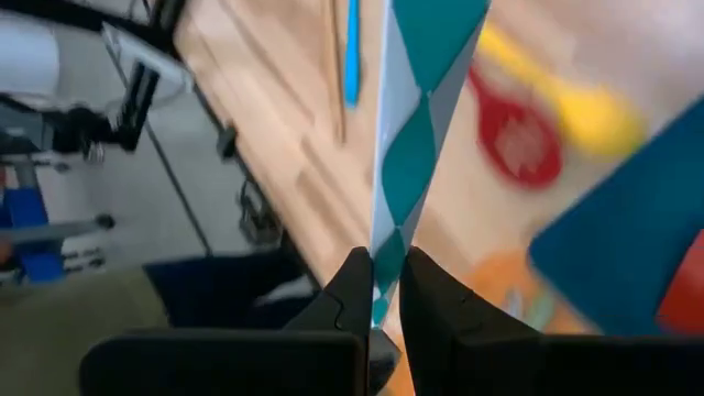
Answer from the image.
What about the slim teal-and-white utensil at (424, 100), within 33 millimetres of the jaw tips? No
